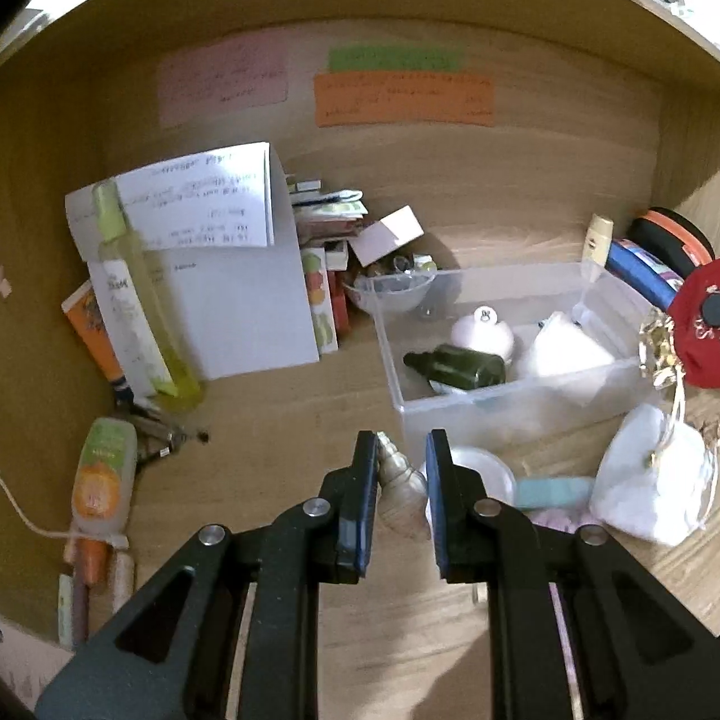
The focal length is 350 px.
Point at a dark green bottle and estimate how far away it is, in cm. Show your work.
Position in the image: (455, 367)
Endpoints: (450, 386), (459, 346)
Size in pixels = √((459 - 450)² + (386 - 346)²) = 41 px
Real size ≈ 3.5 cm
Depth = focal length · real size / size in pixels = 350 · 3.5 / 41 = 29.9 cm
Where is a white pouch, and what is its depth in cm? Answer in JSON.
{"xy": [656, 471], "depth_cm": 17.5}
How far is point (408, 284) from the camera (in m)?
0.32
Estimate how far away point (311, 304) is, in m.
0.31
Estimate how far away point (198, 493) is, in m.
0.22
